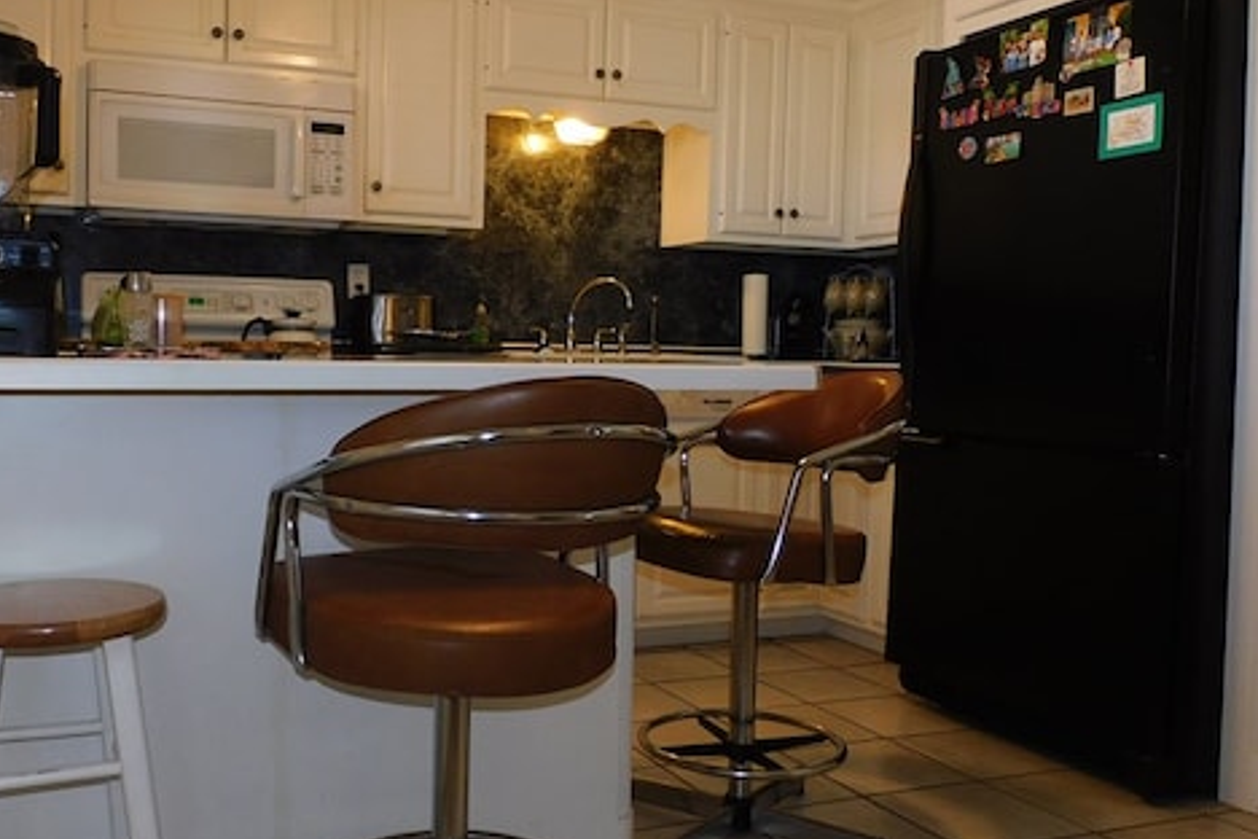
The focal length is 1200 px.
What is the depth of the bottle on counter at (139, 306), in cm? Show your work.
Endpoints: (133, 272), (141, 350)
Actual size ~ 16.8 cm
Size in pixels = sqrt((141 - 133)**2 + (350 - 272)**2) = 78 px
Distance = focal length * actual size / size in pixels = 1200 * 16.8 / 78 = 258.5 cm
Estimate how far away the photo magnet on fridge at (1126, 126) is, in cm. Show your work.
Endpoints: (1131, 98), (1131, 156)
Actual size ~ 13.2 cm
Size in pixels = 156 - 98 = 58 px
Distance = focal length * actual size / size in pixels = 1200 * 13.2 / 58 = 273.1 cm
